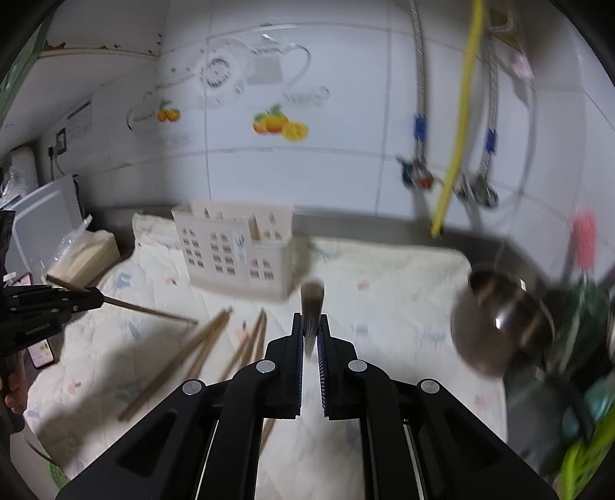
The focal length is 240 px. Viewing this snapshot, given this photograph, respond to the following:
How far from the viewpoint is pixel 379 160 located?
372 millimetres

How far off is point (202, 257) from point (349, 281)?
258 mm

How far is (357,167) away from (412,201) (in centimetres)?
12.2

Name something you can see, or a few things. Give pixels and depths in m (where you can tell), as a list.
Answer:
- cloth (384, 277): 0.424 m
- chopstick (312, 308)
- steel bowl (500, 327)

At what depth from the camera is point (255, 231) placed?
0.374 metres

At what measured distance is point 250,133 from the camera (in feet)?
1.223

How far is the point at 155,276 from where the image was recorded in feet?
1.346

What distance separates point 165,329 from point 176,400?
0.321 meters

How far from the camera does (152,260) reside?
44.2 cm

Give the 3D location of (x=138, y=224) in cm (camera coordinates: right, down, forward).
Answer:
(-38.7, -8.7, 44.2)

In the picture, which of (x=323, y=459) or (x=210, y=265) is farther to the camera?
(x=210, y=265)

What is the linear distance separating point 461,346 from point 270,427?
10.84 inches

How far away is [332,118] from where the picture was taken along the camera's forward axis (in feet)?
1.129

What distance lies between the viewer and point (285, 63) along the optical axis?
29.7 centimetres

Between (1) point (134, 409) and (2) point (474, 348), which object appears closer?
(1) point (134, 409)

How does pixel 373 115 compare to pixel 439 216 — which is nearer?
pixel 373 115

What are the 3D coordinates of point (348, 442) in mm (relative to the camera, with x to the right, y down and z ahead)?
(43, 186, 190)

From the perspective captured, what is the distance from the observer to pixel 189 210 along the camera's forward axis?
37.0 cm
